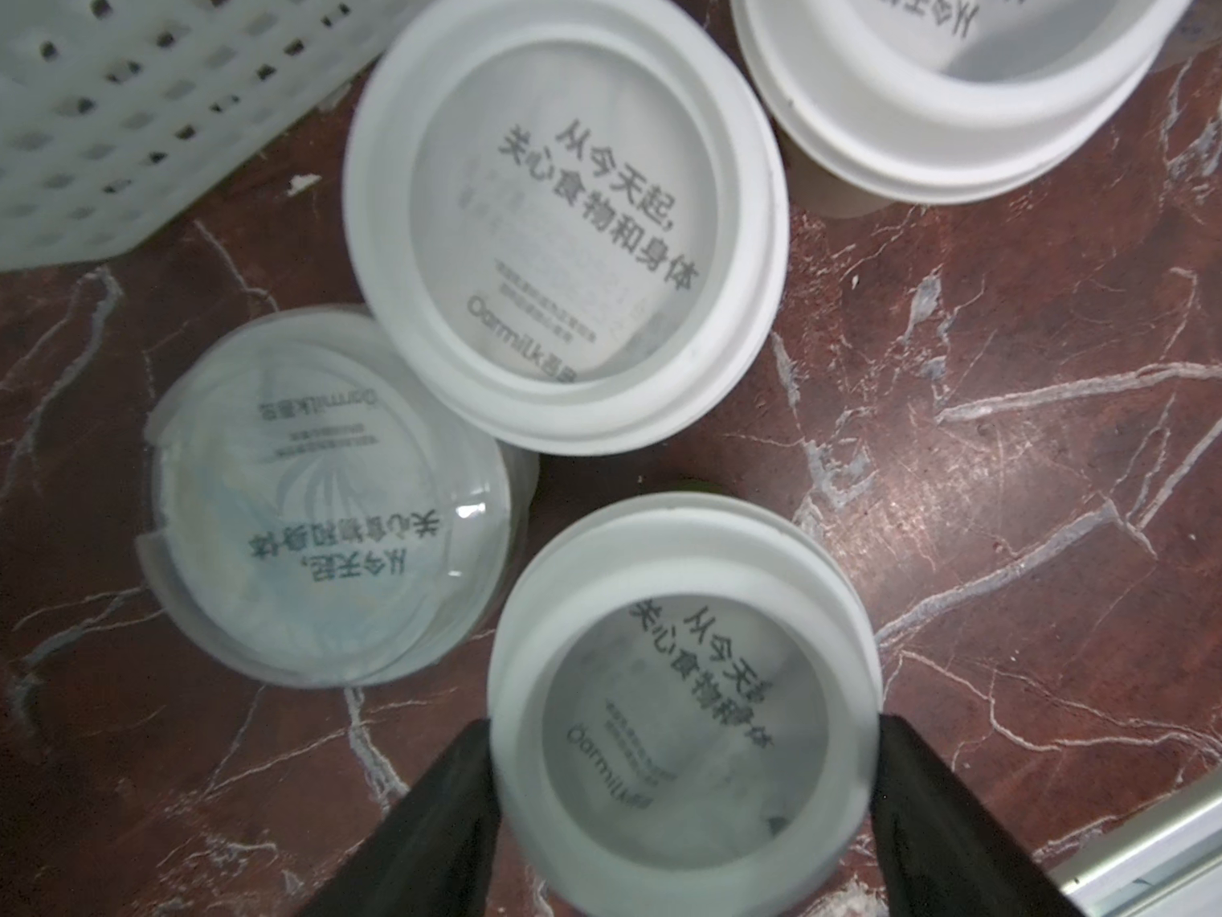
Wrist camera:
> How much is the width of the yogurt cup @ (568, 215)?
about 2.5 inches
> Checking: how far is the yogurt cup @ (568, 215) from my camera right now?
about 3.5 inches
